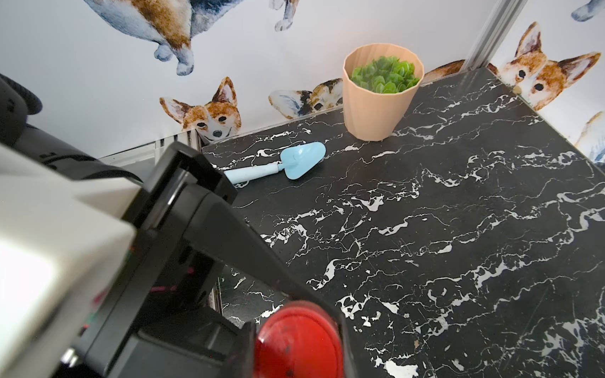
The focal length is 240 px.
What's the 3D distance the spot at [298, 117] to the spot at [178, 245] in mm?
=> Approximately 540mm
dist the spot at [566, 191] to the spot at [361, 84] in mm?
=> Approximately 393mm
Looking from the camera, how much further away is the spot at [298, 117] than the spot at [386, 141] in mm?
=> Approximately 111mm
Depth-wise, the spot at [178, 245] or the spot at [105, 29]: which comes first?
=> The spot at [178, 245]
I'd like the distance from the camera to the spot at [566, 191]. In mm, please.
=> Approximately 411mm
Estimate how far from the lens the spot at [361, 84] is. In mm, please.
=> Approximately 411mm
